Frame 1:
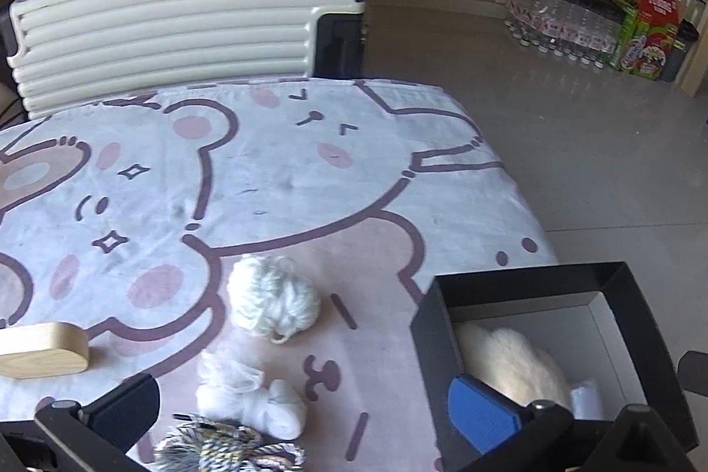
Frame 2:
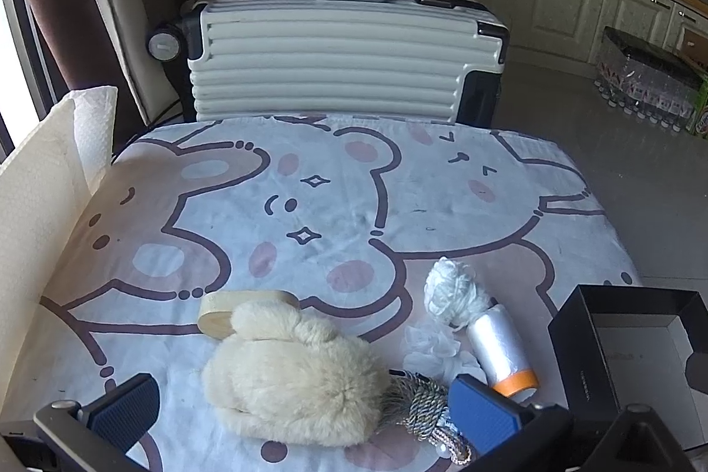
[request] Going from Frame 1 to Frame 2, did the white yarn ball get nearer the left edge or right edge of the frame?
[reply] Right edge.
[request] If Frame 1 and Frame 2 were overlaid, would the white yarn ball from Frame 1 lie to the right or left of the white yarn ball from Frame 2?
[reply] Left.
